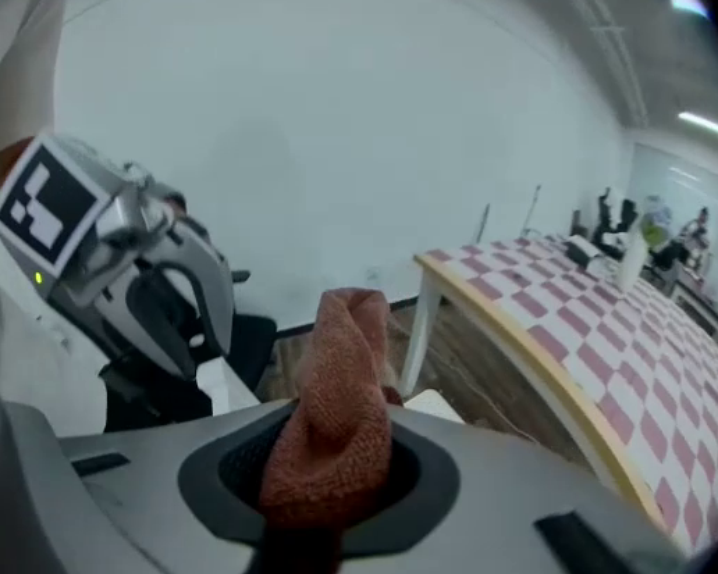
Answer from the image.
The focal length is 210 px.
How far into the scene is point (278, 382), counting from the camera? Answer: 1018 mm
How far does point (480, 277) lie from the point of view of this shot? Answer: 492 mm
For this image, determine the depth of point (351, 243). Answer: 1102 mm
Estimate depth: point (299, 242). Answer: 996 mm
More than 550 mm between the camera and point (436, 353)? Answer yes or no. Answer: yes
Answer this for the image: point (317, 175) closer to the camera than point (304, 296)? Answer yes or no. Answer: yes
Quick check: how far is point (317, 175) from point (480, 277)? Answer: 771 mm
